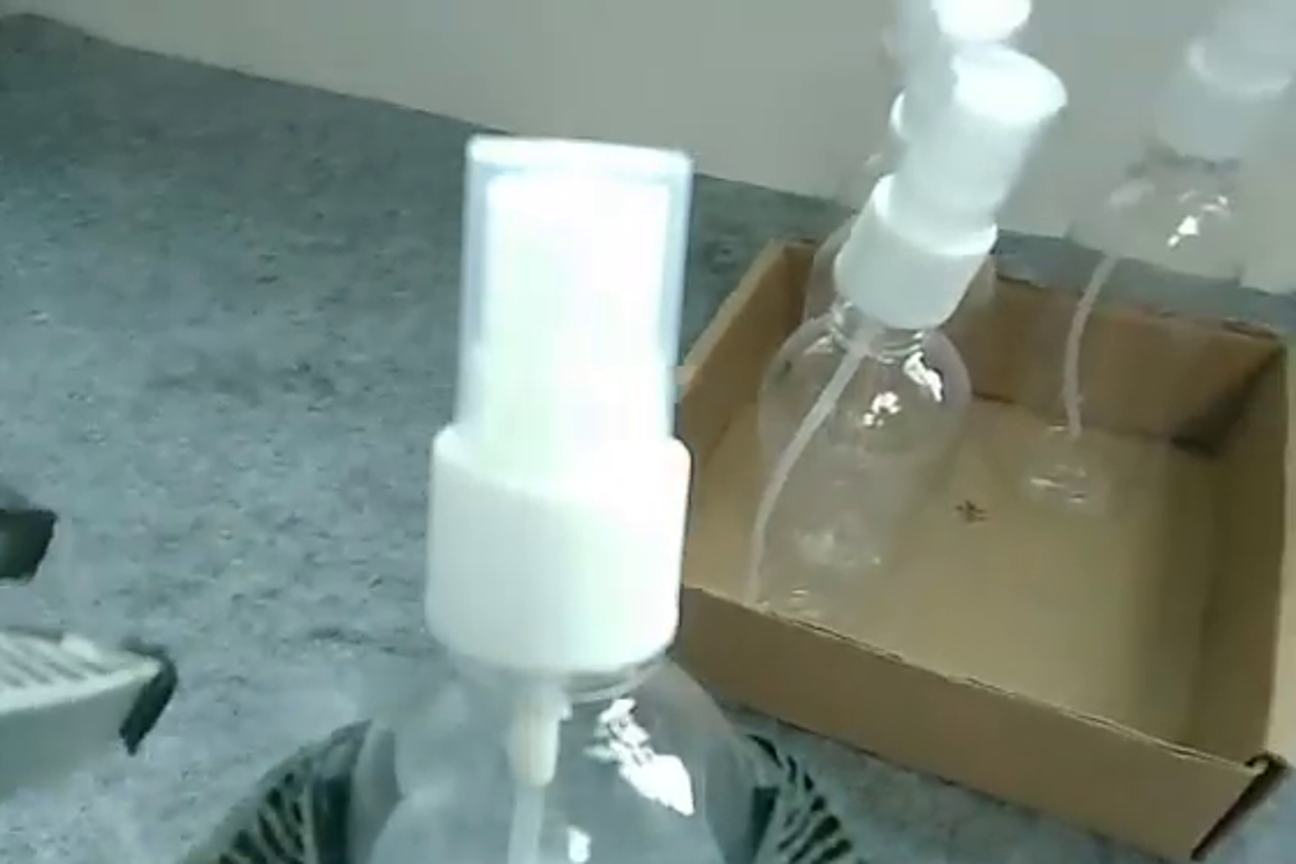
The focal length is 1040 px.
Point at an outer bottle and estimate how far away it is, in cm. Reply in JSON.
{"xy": [1165, 237], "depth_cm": 24.3}
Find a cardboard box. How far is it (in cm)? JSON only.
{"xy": [1056, 661], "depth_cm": 26.3}
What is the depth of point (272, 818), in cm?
10.2
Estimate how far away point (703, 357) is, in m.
0.29
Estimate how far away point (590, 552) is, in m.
0.09
